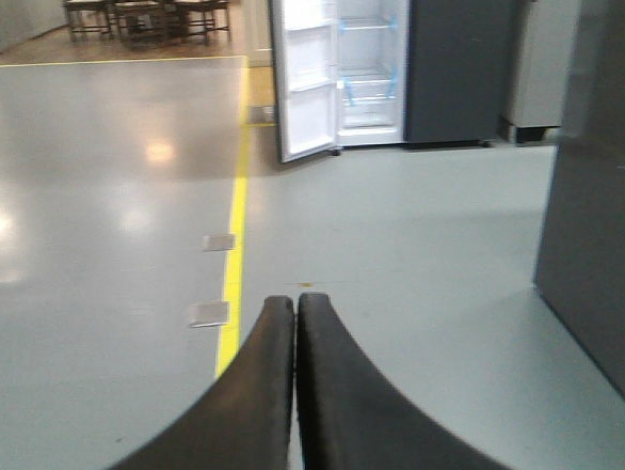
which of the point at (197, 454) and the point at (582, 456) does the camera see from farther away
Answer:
The point at (582, 456).
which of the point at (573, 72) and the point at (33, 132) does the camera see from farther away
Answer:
The point at (33, 132).
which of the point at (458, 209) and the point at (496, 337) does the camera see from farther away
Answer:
The point at (458, 209).
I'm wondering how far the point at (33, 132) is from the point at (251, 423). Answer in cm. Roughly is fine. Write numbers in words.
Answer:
Three hundred sixty-one centimetres.
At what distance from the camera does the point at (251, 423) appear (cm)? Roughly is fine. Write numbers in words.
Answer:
Seven centimetres.
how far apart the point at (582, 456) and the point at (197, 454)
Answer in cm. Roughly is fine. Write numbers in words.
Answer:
One hundred thirty-one centimetres.
